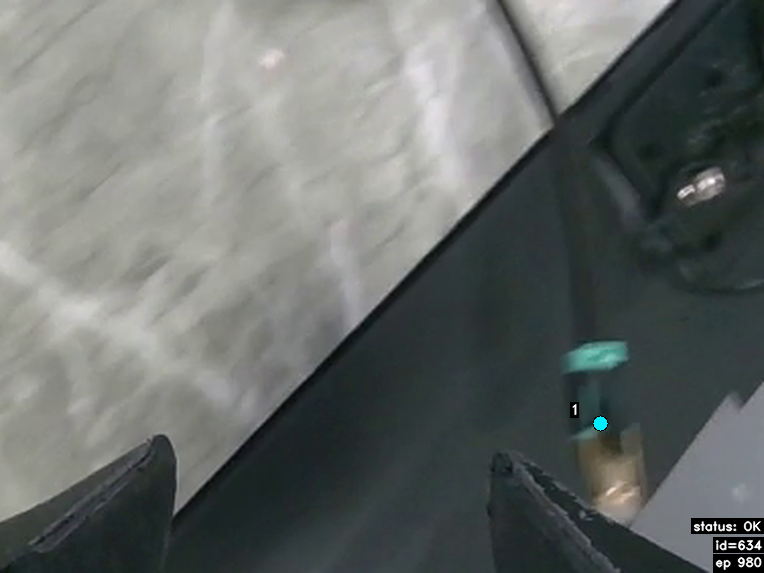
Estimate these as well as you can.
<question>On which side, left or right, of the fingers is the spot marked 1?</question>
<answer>right</answer>
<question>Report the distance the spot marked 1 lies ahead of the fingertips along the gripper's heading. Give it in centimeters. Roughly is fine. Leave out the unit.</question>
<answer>3</answer>
